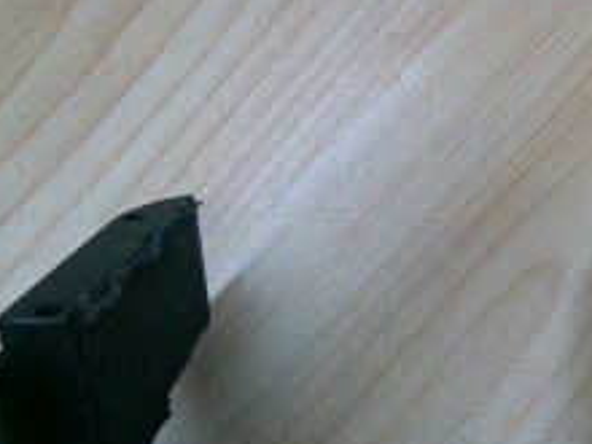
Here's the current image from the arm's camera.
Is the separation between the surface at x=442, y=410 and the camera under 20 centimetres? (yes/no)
yes
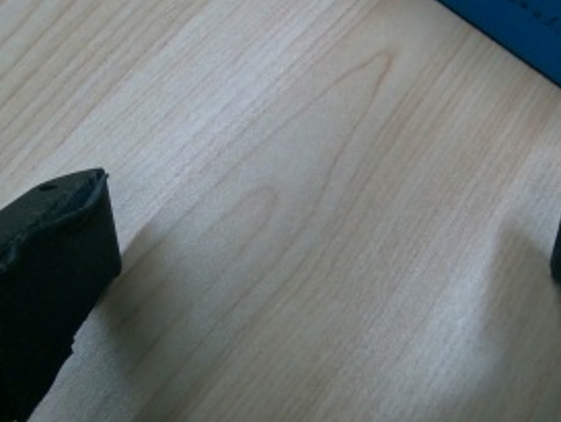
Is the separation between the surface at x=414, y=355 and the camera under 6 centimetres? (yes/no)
no
